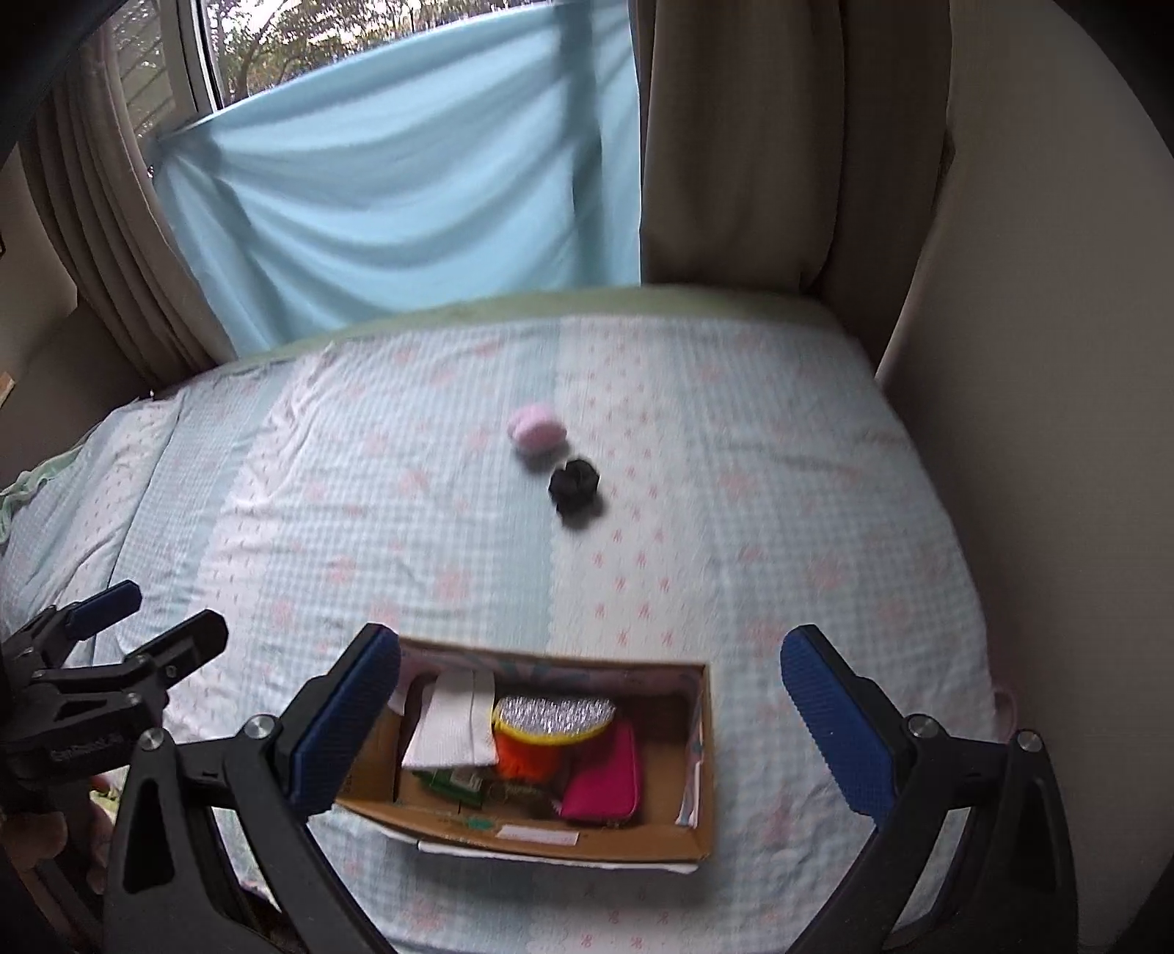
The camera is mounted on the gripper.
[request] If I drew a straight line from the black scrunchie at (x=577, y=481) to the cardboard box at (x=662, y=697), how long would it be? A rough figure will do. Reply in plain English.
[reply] The straight-line distance between the black scrunchie at (x=577, y=481) and the cardboard box at (x=662, y=697) is 10 inches.
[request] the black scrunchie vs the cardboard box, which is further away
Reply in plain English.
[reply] Out of the black scrunchie and the cardboard box, the one further from the camera is the black scrunchie.
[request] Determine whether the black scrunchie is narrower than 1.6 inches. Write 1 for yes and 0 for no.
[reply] 0
